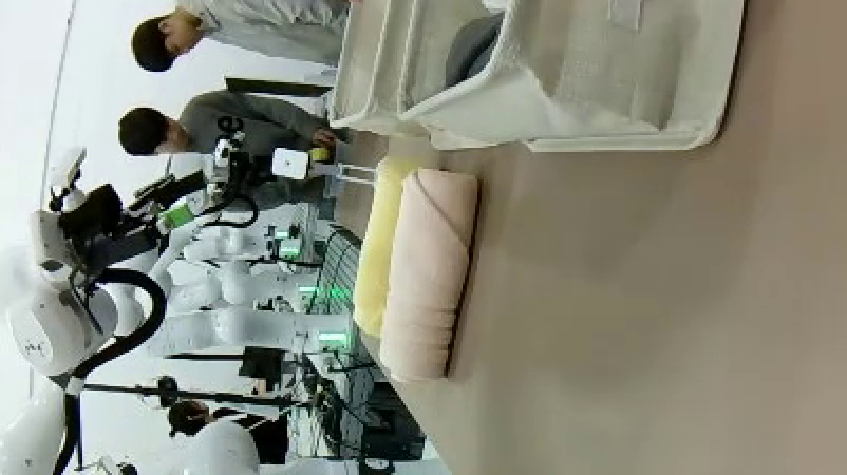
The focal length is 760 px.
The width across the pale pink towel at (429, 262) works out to 3 inches.
